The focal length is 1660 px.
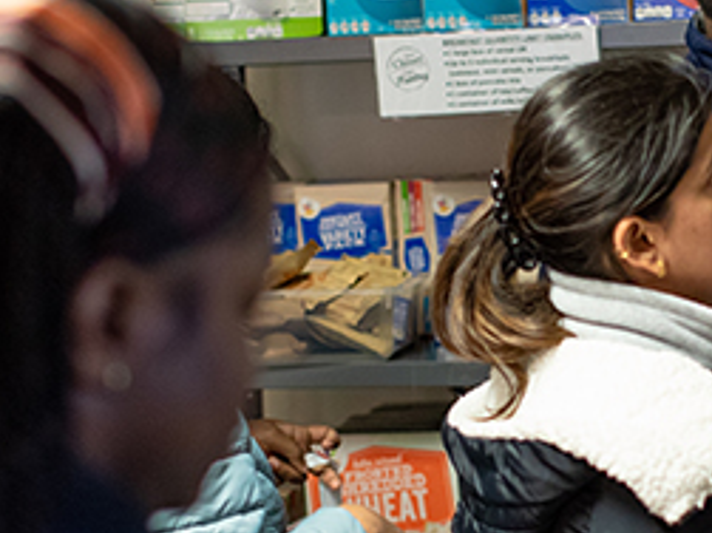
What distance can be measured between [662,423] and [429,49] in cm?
129

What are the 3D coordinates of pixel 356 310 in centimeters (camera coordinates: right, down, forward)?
(0, 7, 284)

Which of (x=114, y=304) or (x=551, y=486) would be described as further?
(x=551, y=486)

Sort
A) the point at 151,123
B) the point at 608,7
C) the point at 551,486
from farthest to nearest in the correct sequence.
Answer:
1. the point at 608,7
2. the point at 551,486
3. the point at 151,123

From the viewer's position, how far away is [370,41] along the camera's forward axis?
2.84 metres

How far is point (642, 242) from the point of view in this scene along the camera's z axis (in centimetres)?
177

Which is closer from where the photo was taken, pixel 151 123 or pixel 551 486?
pixel 151 123

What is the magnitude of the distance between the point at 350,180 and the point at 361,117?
0.13 meters

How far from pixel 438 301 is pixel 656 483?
46cm

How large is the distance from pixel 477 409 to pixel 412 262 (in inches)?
45.9

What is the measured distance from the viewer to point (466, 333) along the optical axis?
1.84m

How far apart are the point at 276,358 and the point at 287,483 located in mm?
283

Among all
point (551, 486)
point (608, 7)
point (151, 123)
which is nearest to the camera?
point (151, 123)

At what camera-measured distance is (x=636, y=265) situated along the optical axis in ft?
5.84

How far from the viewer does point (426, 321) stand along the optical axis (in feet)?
9.56

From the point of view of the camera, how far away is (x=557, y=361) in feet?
5.69

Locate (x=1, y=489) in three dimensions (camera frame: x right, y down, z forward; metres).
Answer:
(-0.16, 0.10, 0.79)

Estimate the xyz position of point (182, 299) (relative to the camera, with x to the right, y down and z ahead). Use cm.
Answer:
(-8, 2, 85)

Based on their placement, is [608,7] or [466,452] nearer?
[466,452]

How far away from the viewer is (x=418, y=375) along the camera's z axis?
2812 mm

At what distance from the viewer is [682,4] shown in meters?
2.63

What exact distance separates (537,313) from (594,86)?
0.26 meters

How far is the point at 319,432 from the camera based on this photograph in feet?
8.97
